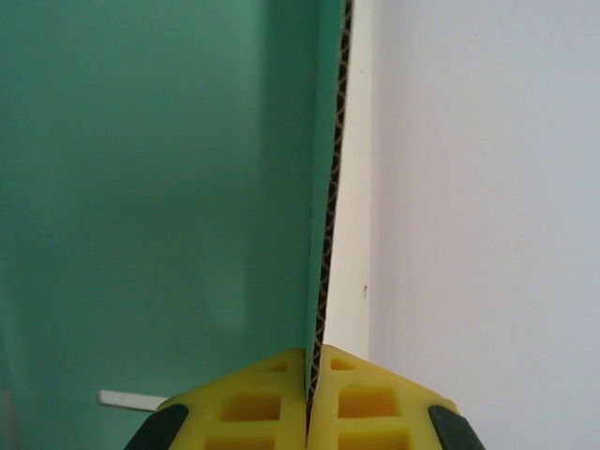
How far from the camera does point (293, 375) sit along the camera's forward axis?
2.94 inches

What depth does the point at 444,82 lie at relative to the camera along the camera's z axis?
415mm

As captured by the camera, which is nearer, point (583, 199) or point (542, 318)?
point (583, 199)

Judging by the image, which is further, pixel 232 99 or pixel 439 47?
pixel 439 47

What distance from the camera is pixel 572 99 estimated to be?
364 millimetres

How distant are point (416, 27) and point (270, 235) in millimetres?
410

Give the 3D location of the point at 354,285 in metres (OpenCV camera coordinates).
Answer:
(0.065, 0.074, 0.445)

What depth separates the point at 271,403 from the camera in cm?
6.9

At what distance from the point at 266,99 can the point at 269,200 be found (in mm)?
26

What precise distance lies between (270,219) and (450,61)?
398mm

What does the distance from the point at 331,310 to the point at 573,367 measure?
32.3 centimetres

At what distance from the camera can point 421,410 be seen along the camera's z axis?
2.45 inches

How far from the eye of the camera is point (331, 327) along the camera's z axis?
0.390 meters

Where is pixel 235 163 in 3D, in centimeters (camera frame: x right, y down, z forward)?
(-1.8, -1.7, 10.0)

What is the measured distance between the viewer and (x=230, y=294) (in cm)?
10.4

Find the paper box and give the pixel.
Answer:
(141,187)

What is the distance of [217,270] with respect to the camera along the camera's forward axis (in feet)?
0.346

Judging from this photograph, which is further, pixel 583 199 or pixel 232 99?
pixel 583 199
